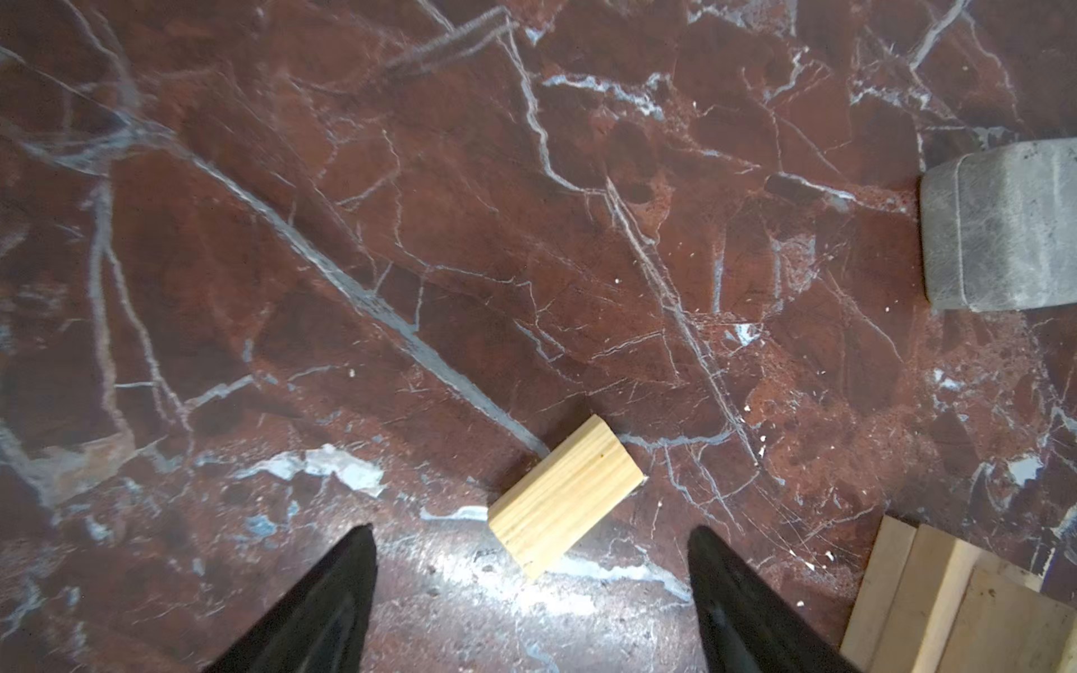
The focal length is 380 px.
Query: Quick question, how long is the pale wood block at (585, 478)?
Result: 5.9 cm
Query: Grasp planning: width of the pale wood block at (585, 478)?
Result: 3.2 cm
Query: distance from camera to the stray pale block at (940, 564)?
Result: 16.0 cm
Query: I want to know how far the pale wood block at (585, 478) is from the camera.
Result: 15.2 cm
